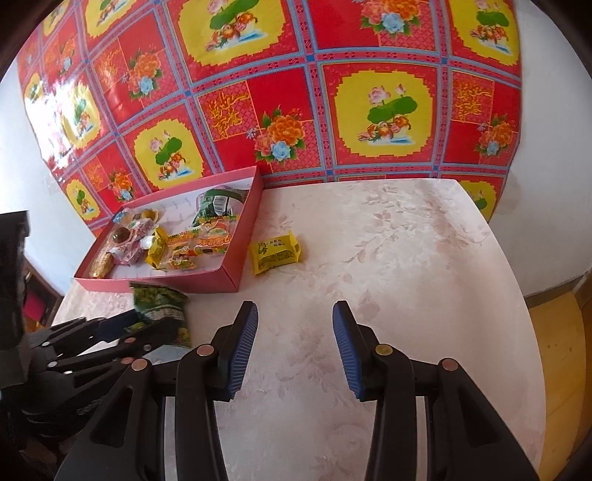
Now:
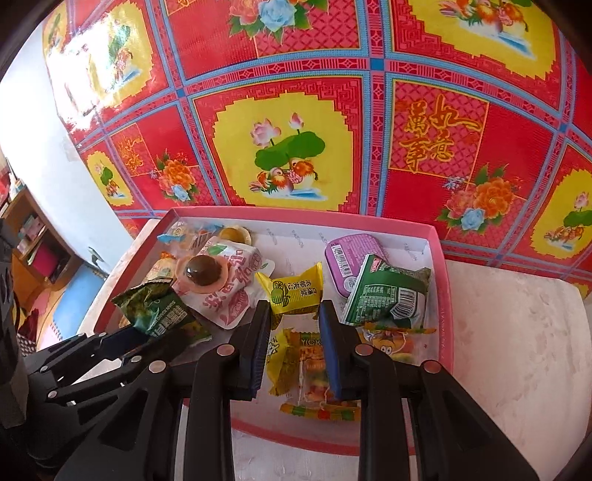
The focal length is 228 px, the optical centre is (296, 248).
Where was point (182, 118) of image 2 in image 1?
[119, 148]
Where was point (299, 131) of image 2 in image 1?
[169, 139]
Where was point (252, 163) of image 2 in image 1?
[155, 163]
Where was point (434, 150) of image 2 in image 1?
[230, 121]
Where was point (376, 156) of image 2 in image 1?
[204, 137]
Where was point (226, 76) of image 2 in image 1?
[133, 121]
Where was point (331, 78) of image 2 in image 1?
[173, 108]
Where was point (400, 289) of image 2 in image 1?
[215, 196]
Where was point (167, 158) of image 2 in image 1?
[115, 173]
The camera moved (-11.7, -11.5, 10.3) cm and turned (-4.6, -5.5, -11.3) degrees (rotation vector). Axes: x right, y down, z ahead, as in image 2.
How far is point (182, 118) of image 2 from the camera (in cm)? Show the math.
Same point in image 1: (119, 148)
Lens distortion: too large to triangulate
Estimated depth ≈ 15.4 cm
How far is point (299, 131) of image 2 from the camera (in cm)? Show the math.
Same point in image 1: (169, 139)
Lens distortion: too large to triangulate
Estimated depth ≈ 14.5 cm
